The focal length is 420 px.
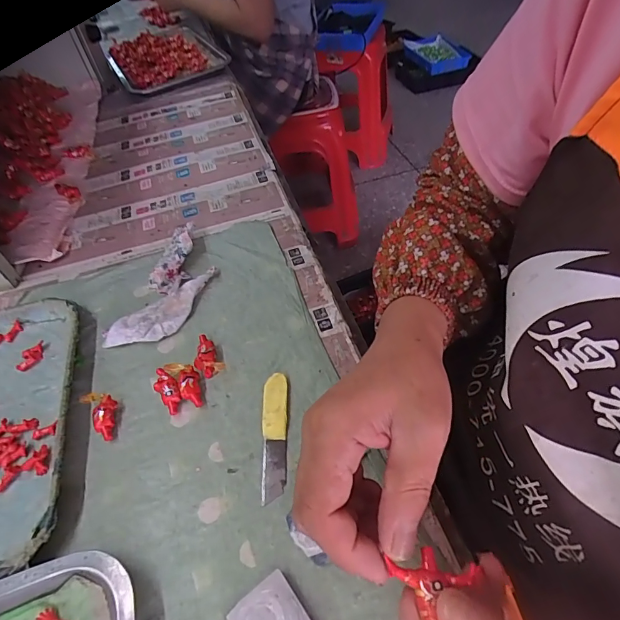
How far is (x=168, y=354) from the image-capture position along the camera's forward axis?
401 millimetres

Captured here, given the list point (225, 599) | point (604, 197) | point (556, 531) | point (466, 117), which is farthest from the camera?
point (466, 117)

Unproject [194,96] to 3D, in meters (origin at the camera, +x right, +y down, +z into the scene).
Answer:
(-0.210, -0.387, 0.754)

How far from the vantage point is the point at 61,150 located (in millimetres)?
650

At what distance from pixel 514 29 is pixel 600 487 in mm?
287

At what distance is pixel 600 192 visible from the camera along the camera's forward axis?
209 millimetres

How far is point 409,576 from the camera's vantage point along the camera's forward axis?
0.681 feet

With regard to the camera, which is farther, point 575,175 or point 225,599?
point 225,599

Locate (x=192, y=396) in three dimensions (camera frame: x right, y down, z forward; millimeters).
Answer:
(-101, 75, 359)

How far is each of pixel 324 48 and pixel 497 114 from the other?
124.4cm

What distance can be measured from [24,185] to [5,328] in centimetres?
26.0

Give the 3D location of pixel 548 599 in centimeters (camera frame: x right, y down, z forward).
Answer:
(15.2, 18.4, 26.5)

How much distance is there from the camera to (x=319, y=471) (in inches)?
8.06

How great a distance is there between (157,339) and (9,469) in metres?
0.154

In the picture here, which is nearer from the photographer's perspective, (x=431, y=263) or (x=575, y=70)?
(x=575, y=70)

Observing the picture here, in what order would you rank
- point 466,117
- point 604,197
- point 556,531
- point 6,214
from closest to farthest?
point 604,197 → point 556,531 → point 466,117 → point 6,214

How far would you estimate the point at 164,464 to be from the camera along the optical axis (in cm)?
33.3

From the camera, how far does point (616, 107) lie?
0.199m

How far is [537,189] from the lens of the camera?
0.264 metres

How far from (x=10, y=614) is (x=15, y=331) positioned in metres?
0.258

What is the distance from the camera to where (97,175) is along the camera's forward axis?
0.623 metres

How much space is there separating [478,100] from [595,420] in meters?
0.227

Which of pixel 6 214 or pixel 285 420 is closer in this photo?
pixel 285 420
